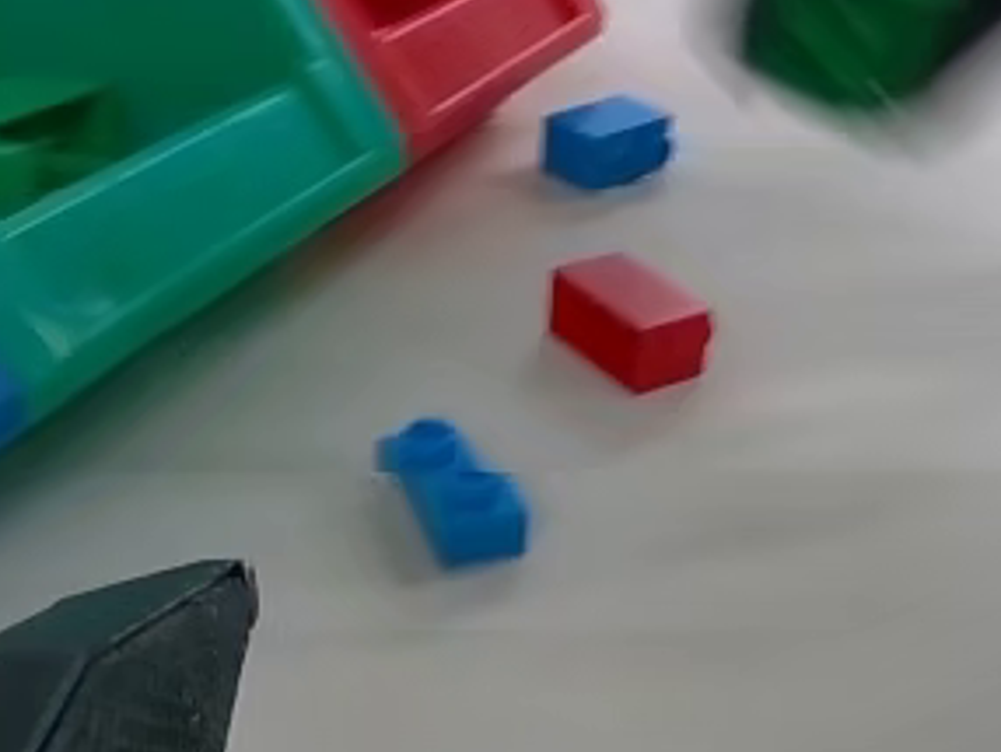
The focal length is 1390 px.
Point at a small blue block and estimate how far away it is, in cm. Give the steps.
Position in the image: (470, 508)
Opposite edges: (419, 518), (493, 472)
Size in the image = sqrt((493 - 419)^2 + (518 - 472)^2) = 87 px
Real size: about 1.5 cm
Distance from the camera = focal length * real size / size in the image = 1390 * 1.5 / 87 = 24.0 cm
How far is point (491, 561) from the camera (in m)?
0.24
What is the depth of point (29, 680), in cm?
7.3
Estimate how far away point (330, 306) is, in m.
0.31
